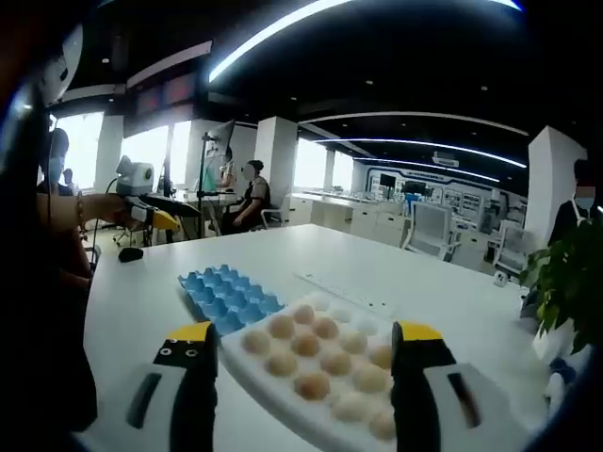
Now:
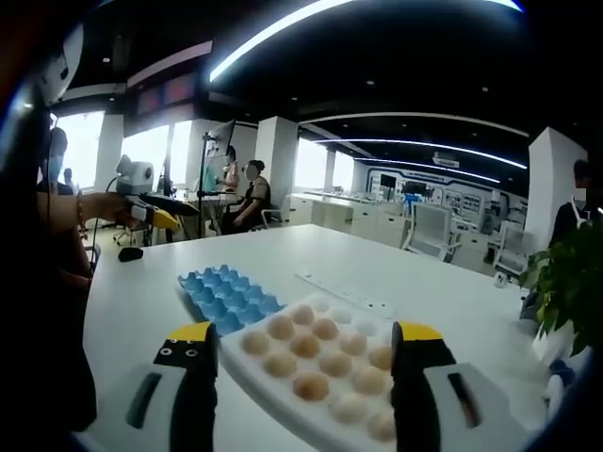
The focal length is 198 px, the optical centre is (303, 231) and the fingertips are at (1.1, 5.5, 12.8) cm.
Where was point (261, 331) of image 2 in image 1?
[262, 330]
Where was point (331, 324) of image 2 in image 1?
[331, 323]
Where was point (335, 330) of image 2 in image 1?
[336, 330]
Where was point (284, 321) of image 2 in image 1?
[284, 320]
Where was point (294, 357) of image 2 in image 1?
[295, 356]
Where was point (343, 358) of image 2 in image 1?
[344, 357]
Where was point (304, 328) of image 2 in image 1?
[305, 327]
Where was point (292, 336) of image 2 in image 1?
[293, 335]
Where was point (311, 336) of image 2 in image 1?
[311, 335]
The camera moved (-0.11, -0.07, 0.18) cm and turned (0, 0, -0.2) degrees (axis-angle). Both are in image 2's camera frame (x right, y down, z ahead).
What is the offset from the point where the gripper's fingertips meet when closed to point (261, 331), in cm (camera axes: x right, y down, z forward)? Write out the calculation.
In image 1: (262, 330)
Lens distortion: too large to triangulate
Estimated depth ≈ 27.6 cm
Right of the camera ≈ -6.6 cm
Down from the camera ≈ 15.6 cm
Offset = (right, down, depth) - fingertips = (-6.6, 15.6, 27.6) - (1.1, 5.5, 12.8) = (-7.7, 10.1, 14.8) cm
Would the fingertips close on that exact spot? no
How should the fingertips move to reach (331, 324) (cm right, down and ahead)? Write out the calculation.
In image 1: (331, 323)
Lens distortion: small
With the camera's turn undone = (331, 323) rotated by (0, 0, 0.2) degrees = (331, 323)
Disparity in y = 323 - 324 = -1 px, too small to triangulate
Estimated depth ≈ 28.7 cm
Right of the camera ≈ 4.3 cm
Down from the camera ≈ 14.8 cm
Offset = (right, down, depth) - fingertips = (4.3, 14.8, 28.7) - (1.1, 5.5, 12.8) = (3.2, 9.3, 15.9) cm
Would the fingertips close on that exact spot? no
